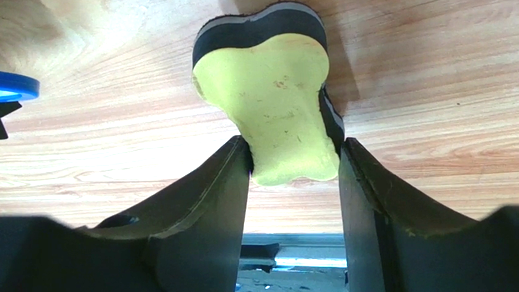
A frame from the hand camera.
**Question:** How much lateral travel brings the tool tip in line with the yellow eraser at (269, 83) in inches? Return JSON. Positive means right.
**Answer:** {"right_in": -0.2}

